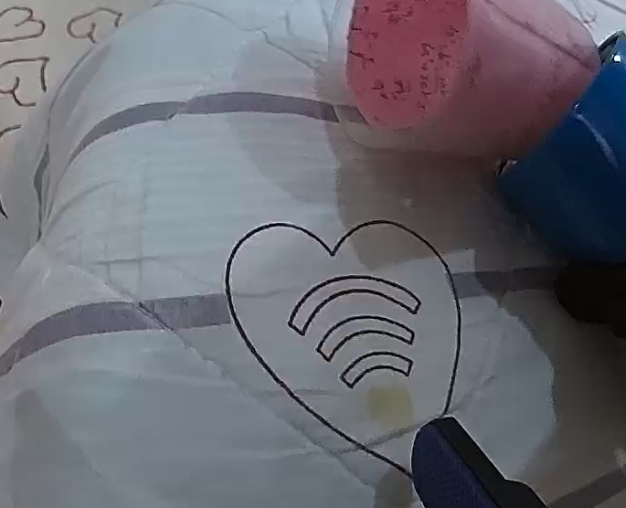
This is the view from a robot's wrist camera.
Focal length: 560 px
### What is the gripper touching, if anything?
The dark tip at the bottom overlaps the heart's outline, but it isn't clear that it's touching or holding anything.

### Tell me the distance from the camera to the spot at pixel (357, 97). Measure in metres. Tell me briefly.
Roughly 0.163 m from the viewpoint.

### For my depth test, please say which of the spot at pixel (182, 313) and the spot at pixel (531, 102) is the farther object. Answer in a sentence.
It would be the spot at pixel (531, 102).

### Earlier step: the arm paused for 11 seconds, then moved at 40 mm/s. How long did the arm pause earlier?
11 seconds

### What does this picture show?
A black outline of a heart with three curved bands inside it is on a pale, striped surface, with pink and blue objects nearby.

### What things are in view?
A heart outline with curved bands, a pale surface with grey stripes, a pink object with dark marks, a blue object, and a dark tip at the bottom.

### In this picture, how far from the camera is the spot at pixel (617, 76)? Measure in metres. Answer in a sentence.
It's 0.136 m away.

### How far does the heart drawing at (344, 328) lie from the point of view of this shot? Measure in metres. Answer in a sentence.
I'd say 0.134 m.

